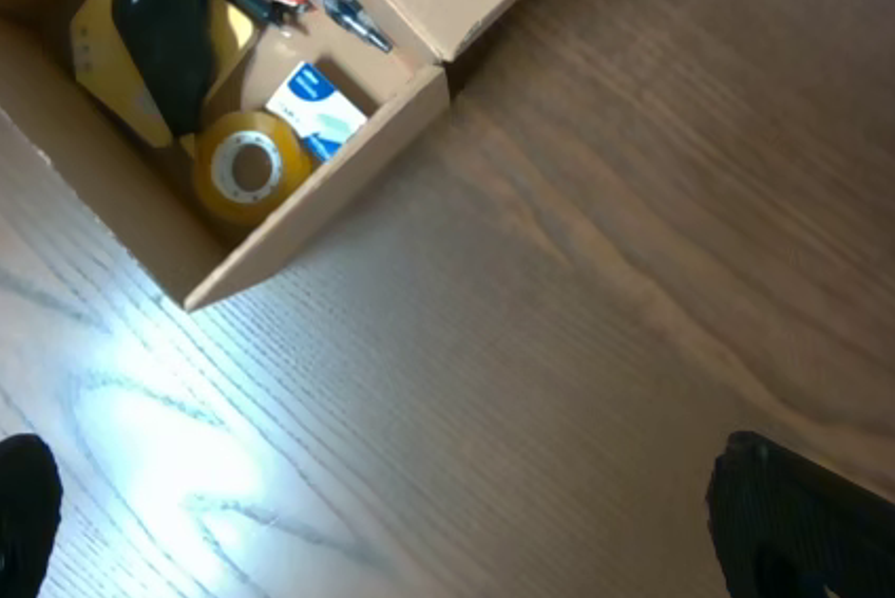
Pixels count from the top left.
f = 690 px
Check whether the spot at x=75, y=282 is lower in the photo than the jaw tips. no
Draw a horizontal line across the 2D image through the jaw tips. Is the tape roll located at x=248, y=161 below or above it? above
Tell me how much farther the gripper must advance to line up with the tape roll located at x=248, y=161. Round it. roughly 25 centimetres
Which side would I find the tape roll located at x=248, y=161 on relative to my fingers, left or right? left
